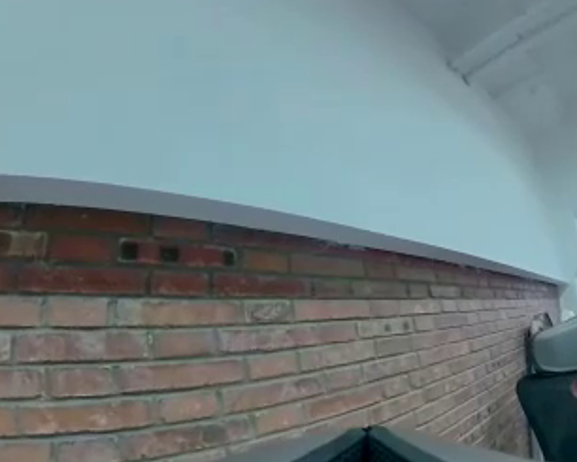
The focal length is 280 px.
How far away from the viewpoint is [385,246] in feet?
2.541

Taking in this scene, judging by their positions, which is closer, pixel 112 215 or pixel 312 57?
pixel 112 215

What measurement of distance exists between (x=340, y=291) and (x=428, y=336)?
1.302ft

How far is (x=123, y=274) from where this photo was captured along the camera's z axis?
524 mm

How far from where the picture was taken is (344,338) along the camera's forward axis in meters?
0.679

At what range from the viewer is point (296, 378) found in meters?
0.582

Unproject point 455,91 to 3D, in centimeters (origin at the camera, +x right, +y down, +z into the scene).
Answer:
(94.0, -89.9, 150.8)

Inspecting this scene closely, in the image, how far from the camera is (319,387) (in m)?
0.595

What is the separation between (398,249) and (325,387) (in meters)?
0.455

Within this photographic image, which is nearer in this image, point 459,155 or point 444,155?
point 444,155

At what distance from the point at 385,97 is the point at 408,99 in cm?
17.4

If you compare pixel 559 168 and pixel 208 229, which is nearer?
pixel 208 229

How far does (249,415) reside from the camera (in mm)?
507

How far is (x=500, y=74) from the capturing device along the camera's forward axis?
1976 mm

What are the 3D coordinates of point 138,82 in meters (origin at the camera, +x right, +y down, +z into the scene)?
(-0.284, -0.281, 0.520)

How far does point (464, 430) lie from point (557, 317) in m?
2.110

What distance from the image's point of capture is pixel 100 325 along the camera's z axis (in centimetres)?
47.2

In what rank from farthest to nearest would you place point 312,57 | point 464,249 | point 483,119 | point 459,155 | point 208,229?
point 483,119, point 459,155, point 464,249, point 312,57, point 208,229

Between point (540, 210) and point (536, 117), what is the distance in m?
1.231

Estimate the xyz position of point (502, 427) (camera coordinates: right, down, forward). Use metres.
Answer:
(0.964, 0.891, 0.859)

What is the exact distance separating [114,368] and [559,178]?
12.679ft

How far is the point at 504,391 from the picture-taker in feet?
3.148

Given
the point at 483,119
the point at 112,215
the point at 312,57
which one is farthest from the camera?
the point at 483,119
